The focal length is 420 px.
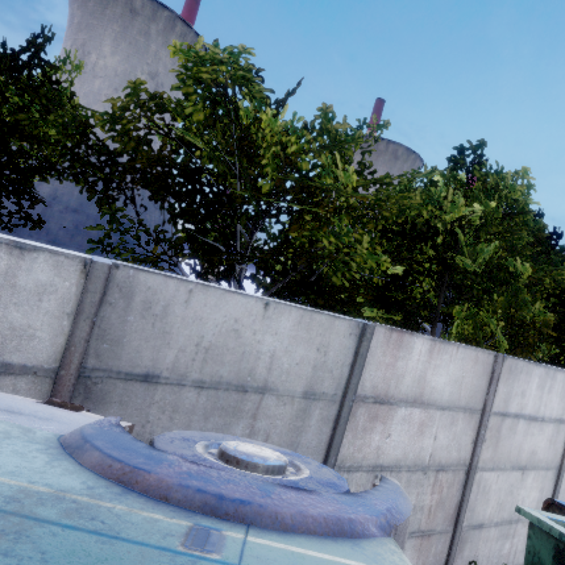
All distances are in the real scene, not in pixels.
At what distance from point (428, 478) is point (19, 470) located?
5827mm

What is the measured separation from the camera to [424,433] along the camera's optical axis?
5818mm

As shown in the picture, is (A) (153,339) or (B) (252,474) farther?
(A) (153,339)

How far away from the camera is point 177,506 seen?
4.81 feet

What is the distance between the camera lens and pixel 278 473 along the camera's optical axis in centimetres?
260

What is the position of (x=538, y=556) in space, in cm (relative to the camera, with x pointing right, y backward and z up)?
(103, -163, -110)

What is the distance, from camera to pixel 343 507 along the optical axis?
1.66 m

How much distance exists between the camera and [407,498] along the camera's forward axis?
7.20ft

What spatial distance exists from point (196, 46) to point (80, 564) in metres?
6.57

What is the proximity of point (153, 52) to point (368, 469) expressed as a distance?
272 feet

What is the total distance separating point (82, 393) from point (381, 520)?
284cm

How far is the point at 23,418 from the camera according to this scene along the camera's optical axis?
6.91 ft

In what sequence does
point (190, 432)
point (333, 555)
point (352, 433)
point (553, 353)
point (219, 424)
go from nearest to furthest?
point (333, 555)
point (190, 432)
point (219, 424)
point (352, 433)
point (553, 353)

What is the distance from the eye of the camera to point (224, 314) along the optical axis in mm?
4097

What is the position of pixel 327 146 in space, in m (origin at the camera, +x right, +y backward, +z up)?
(0.68, -6.14, 2.01)

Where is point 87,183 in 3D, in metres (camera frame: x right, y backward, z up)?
(-3.73, -8.55, 1.93)

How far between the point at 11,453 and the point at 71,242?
7001 cm

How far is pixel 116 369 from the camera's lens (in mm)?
3753

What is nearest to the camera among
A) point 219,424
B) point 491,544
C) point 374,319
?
point 219,424

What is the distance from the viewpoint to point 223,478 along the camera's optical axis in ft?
5.52

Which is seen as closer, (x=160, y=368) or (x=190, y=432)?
(x=190, y=432)

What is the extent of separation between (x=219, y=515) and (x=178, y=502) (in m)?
0.15
